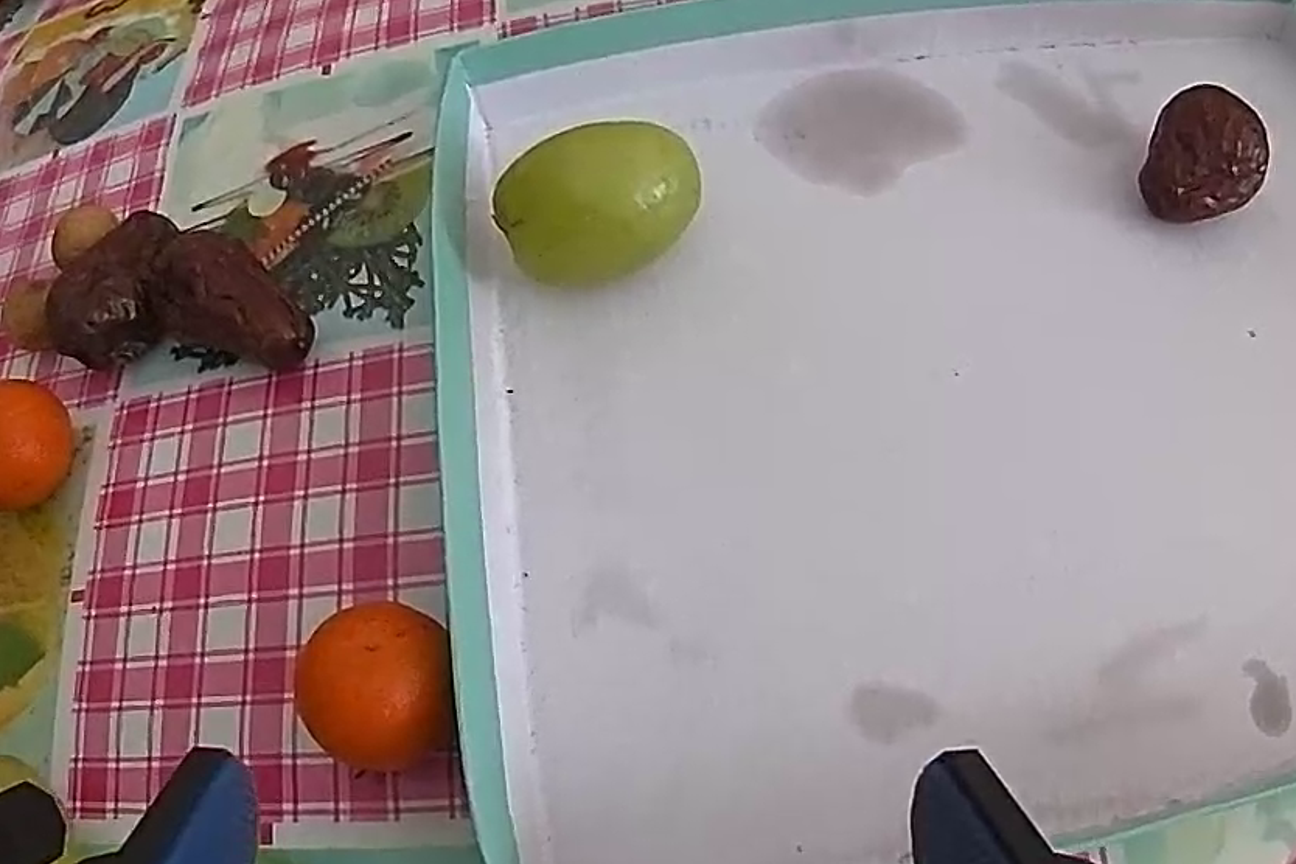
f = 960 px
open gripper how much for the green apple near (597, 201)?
0.049 meters

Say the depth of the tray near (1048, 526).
0.193 meters

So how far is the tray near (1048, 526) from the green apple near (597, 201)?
0.126 meters

